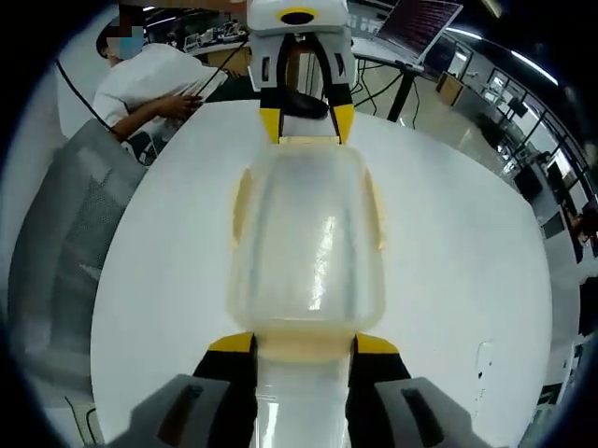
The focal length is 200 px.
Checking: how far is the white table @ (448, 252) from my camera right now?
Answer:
roughly 22.3 cm
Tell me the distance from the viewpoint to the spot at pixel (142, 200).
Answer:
roughly 22.2 cm
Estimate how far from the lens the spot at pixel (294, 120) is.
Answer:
roughly 31.1 cm
